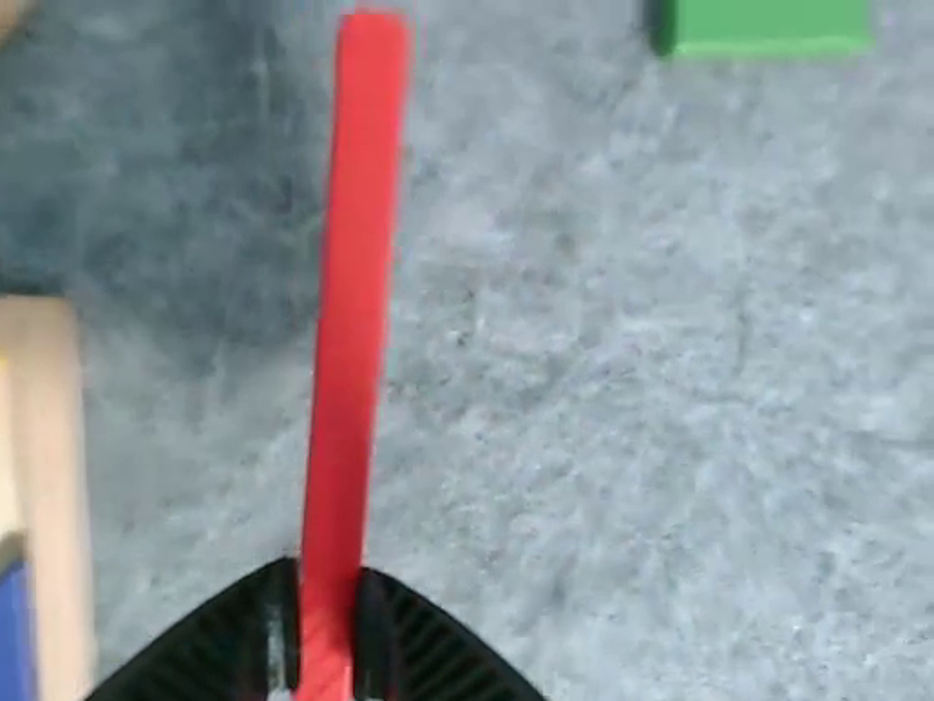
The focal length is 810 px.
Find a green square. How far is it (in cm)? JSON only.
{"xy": [761, 28], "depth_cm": 14.7}
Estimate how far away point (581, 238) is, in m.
0.17
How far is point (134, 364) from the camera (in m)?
0.17
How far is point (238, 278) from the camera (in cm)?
16.6
